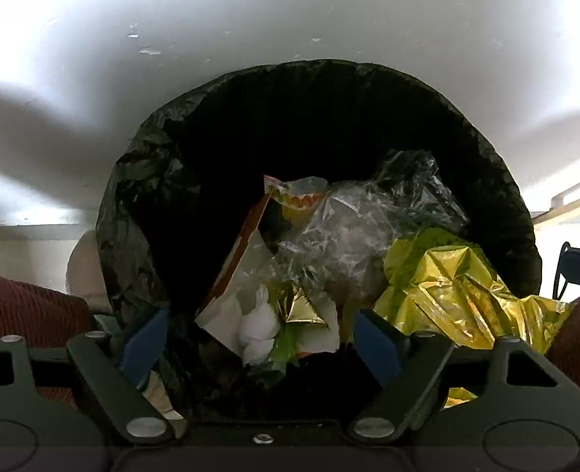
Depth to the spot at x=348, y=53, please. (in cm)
25.6
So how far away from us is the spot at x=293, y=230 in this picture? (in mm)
337
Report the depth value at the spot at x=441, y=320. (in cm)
22.9
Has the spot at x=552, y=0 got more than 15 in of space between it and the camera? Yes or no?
no
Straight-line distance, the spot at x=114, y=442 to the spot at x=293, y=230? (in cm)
28.6
